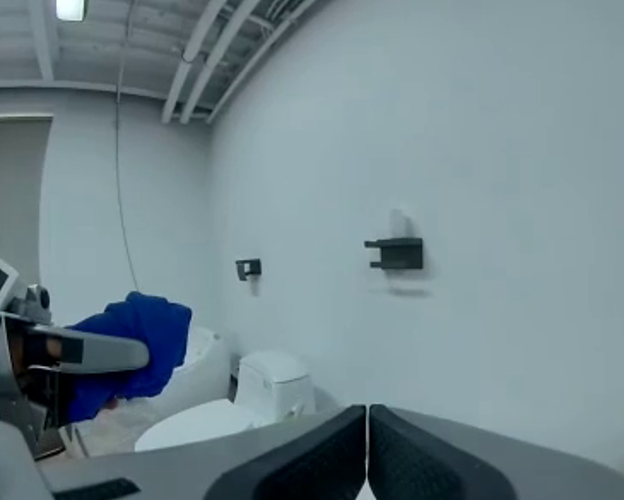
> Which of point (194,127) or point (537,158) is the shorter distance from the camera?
point (537,158)
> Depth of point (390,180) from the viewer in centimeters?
80.7 centimetres
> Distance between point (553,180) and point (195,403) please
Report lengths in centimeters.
208.0 centimetres
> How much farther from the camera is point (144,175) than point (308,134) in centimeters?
100.1 centimetres
